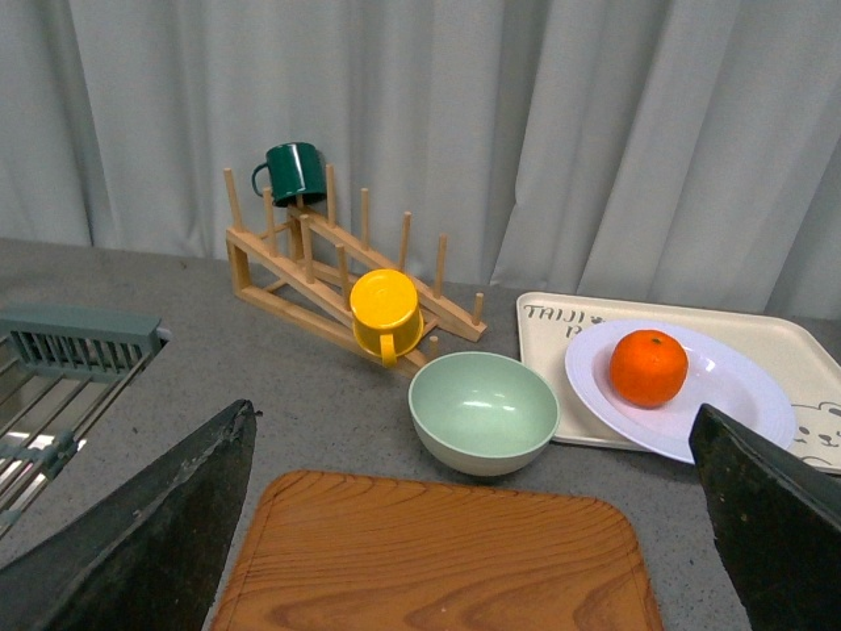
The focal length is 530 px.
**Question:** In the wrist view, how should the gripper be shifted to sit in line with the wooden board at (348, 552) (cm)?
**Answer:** 6 centimeters left and 28 centimeters down in the end effector's frame.

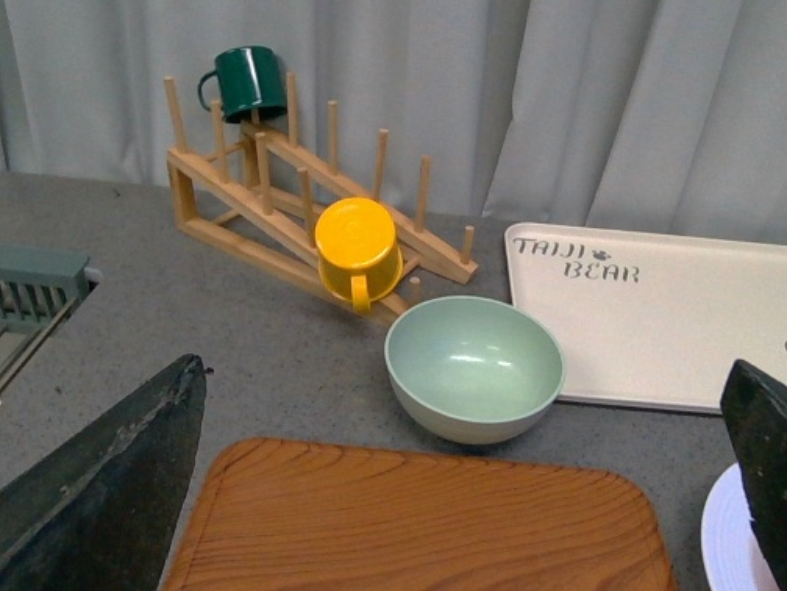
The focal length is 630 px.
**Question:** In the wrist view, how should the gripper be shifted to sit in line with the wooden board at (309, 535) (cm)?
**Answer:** 7 centimeters left and 27 centimeters down in the end effector's frame.

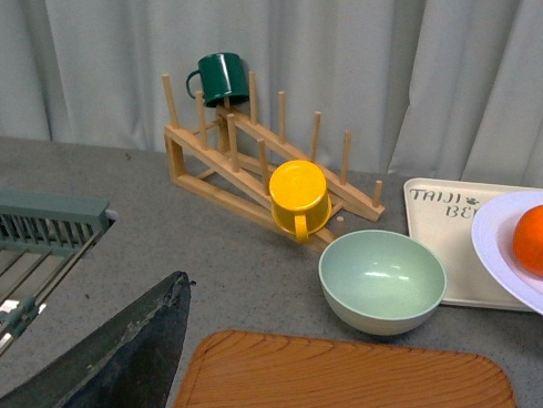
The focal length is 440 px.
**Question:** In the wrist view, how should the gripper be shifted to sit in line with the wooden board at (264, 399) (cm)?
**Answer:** 7 centimeters left and 27 centimeters down in the end effector's frame.

